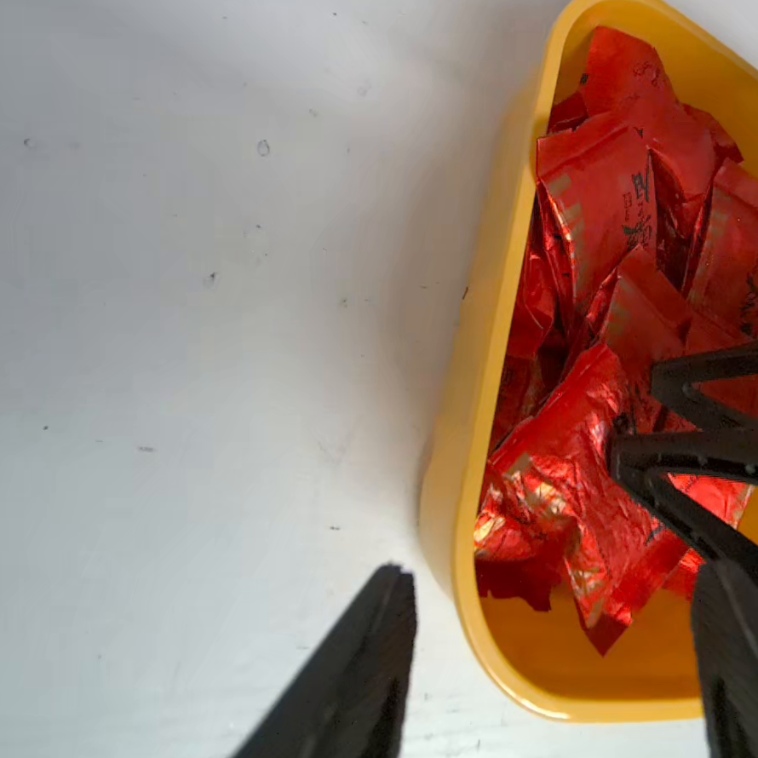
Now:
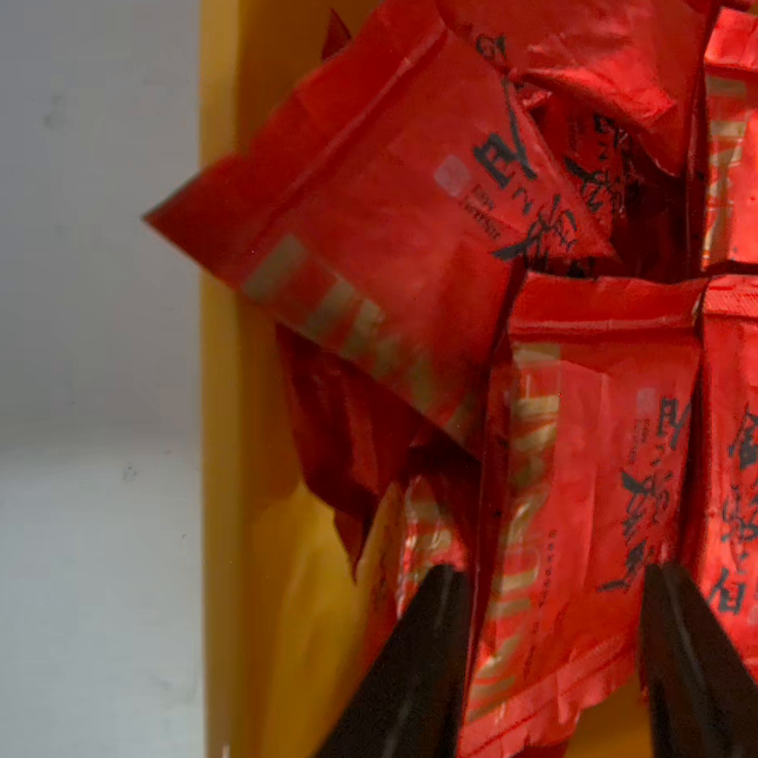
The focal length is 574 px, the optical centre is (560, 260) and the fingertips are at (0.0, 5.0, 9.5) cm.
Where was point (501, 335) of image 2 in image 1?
[612, 271]
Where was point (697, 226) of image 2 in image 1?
[693, 264]
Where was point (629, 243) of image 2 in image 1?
[662, 263]
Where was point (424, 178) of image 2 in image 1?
[614, 178]
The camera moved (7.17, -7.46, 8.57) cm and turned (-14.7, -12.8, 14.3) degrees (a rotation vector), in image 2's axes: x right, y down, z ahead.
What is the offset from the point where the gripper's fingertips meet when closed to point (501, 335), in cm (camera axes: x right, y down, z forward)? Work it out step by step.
In image 1: (612, 271)
Lens distortion: small
Corrected for the turn = (612, 271) rotated by (14.7, 12.8, -14.3) degrees = (731, 87)
Disparity in y = 87 - 335 = -248 px
Pixels from centre = 87 - 260 = -173 px
Depth = (focal length × move down - pixels from centre × move ahead) / disparity = (574 × (-7.46) - (-173) × 8.57) / (-248) = (-4282.04 - (-1482.61)) / (-248) = -2799.43 / (-248) = 11.3 cm
Right of the camera = (x - centre x) × depth / focal length = (501 - 560) × 11.3 / 574 = -1.2 cm
Down from the camera = (y - centre y) × depth / focal length = (335 - 260) × 11.3 / 574 = 1.5 cm
From the fingertips = (right, down, depth) - fingertips = (-1.2, 1.5, 11.3) - (0.0, 5.0, 9.5) = (-1.2, -3.5, 1.8) cm
Is that point where the fingertips would close? no
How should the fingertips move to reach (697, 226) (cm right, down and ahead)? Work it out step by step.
In image 1: (693, 264)
Lens distortion: small
Corrected for the turn = (693, 264) rotated by (14.7, 12.8, -14.3) degrees = (823, 53)
Disparity in y = 53 - 226 = -173 px
Pixels from centre = 53 - 260 = -207 px
Depth = (focal length × move down - pixels from centre × move ahead) / disparity = (574 × (-7.46) - (-207) × 8.57) / (-173) = (-4282.04 - (-1773.99)) / (-173) = -2508.05 / (-173) = 14.5 cm
Right of the camera = (x - centre x) × depth / focal length = (697 - 560) × 14.5 / 574 = 3.5 cm
Down from the camera = (y - centre y) × depth / focal length = (226 - 260) × 14.5 / 574 = -0.9 cm
From the fingertips = (right, down, depth) - fingertips = (3.5, -0.9, 14.5) - (0.0, 5.0, 9.5) = (3.5, -5.9, 5.0) cm
Is that point where the fingertips would close? no
